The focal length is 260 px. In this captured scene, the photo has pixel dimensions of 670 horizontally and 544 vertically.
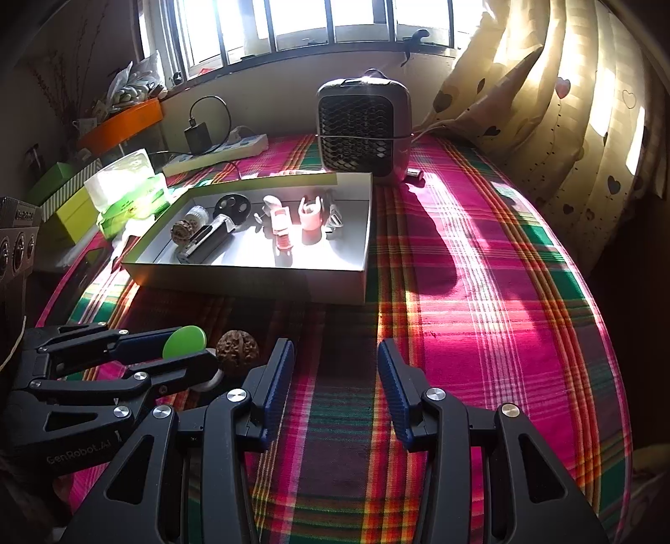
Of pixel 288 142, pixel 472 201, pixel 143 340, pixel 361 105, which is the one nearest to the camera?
pixel 143 340

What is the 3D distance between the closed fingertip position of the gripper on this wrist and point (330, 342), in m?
0.038

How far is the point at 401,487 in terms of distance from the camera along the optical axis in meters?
0.100

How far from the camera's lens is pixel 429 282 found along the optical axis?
193 millimetres

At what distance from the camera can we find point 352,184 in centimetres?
26.5

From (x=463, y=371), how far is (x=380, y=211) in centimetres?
18.4

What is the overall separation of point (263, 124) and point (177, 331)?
610 mm

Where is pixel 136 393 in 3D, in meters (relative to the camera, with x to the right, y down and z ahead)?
(-0.087, 0.050, 0.081)

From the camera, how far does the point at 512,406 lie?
63mm

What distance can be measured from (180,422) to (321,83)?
0.649 meters

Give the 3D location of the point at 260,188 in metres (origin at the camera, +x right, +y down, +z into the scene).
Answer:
(-0.086, -0.110, 0.284)

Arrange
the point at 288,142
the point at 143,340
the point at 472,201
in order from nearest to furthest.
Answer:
the point at 143,340 < the point at 472,201 < the point at 288,142

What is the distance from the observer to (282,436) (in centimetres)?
12.7

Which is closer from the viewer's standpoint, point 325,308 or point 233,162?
point 325,308

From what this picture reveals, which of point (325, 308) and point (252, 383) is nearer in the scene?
point (252, 383)

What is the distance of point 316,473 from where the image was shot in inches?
4.34

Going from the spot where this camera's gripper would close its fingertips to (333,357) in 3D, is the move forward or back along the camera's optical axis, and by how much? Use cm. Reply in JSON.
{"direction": "forward", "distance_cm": 3.1}

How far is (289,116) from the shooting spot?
0.538m

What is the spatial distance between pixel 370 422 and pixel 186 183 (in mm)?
496

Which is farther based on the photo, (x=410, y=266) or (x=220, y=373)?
(x=410, y=266)

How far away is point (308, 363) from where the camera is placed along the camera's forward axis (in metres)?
0.158

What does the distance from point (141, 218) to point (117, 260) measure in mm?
83

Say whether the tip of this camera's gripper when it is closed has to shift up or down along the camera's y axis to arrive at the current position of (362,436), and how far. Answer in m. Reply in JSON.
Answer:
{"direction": "down", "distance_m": 0.050}

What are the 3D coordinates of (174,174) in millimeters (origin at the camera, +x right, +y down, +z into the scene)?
(-366, -245, 477)

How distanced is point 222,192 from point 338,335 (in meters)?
0.242

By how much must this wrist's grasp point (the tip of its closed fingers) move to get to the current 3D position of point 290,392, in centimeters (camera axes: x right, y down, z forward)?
(-2.7, 3.2, 1.6)

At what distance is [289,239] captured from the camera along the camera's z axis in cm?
23.7
